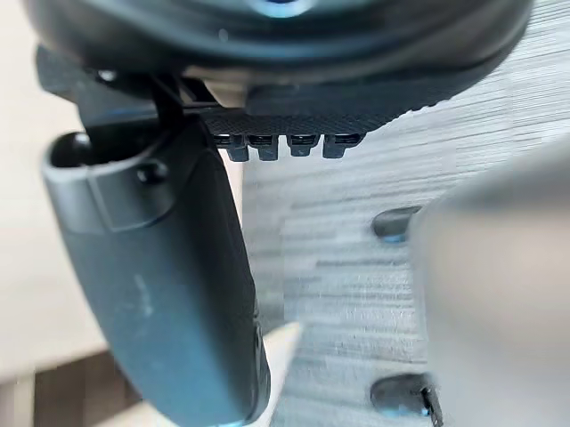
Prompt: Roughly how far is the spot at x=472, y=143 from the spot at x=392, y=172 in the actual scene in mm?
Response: 157

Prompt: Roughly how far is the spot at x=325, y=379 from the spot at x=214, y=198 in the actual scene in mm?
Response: 659

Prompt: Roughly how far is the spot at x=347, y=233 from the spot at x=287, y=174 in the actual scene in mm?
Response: 218

